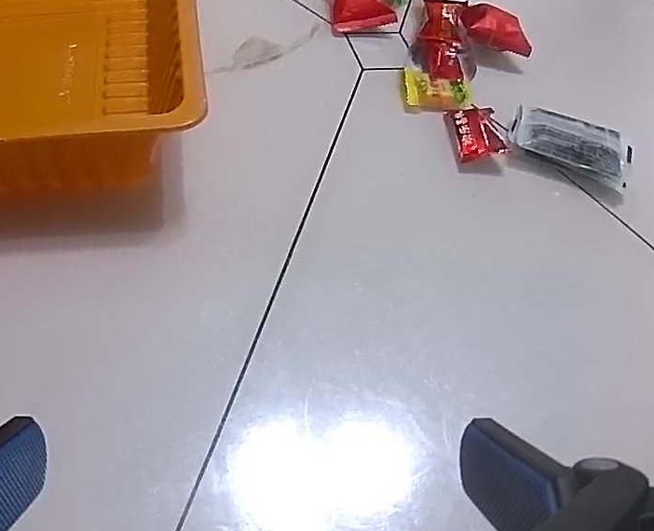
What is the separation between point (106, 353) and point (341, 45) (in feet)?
0.974

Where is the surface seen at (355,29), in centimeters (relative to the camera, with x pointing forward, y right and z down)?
(50.4, 2.4, -17.8)

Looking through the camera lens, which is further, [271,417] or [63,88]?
[63,88]

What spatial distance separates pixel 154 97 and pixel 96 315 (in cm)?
15.8

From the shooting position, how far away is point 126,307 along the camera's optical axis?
13.37 inches

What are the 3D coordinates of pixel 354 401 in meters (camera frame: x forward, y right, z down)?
(0.330, 0.014, 0.065)

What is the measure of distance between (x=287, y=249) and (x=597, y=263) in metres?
0.194

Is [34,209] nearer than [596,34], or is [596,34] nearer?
[34,209]

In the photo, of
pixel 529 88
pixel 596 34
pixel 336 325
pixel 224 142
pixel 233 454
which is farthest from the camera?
pixel 596 34

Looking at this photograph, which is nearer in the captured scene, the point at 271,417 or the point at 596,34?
the point at 271,417

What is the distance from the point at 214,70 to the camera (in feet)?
1.508

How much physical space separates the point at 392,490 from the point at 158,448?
10.8cm

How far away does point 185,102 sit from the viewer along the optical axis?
1.104 feet

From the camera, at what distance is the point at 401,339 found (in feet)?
1.166

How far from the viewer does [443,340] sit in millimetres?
359

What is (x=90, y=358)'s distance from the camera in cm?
31.9

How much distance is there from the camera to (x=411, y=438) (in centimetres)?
32.4

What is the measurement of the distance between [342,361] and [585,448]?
13.6 cm

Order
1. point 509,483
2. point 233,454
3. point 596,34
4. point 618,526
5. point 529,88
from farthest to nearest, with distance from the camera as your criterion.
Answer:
1. point 596,34
2. point 529,88
3. point 233,454
4. point 509,483
5. point 618,526

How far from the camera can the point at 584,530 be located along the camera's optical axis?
7.7 centimetres

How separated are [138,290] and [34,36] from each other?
237mm

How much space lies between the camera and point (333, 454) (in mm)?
313

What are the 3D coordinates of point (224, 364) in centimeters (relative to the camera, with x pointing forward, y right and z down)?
(33.1, -4.9, 4.8)
